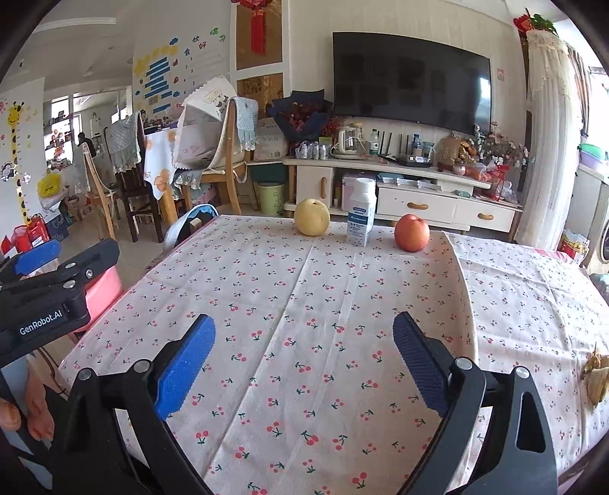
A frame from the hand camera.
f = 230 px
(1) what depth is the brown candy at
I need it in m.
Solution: I can't spot any brown candy.
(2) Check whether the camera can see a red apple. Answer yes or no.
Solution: Yes.
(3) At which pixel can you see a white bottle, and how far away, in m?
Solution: (361, 217), 0.45 meters
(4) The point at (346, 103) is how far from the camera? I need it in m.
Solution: 1.42 meters.
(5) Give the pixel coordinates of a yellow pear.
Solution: (312, 217)
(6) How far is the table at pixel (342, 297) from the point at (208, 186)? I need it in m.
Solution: 1.88 meters.
